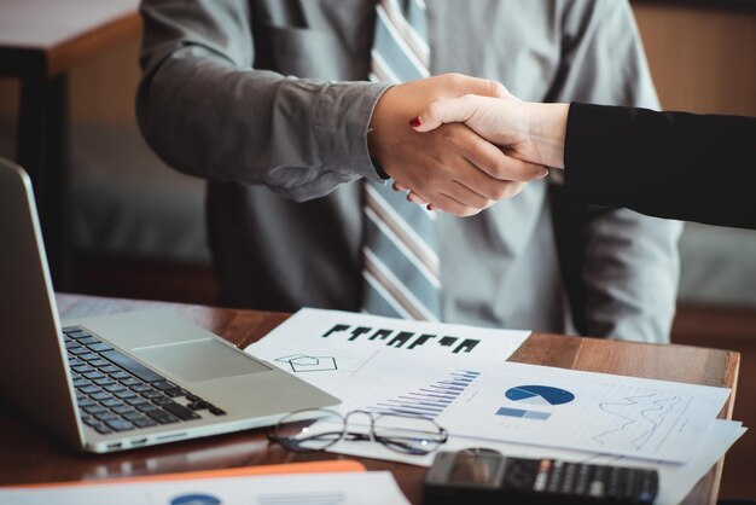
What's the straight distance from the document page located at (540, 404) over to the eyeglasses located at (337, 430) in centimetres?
roughly 17cm
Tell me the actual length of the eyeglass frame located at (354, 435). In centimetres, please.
roughly 13cm
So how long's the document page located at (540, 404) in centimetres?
roughly 29cm
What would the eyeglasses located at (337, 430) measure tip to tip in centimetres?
roughly 13cm
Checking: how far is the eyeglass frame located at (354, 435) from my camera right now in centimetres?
roughly 133cm
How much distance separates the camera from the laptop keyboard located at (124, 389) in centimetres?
roughly 138cm
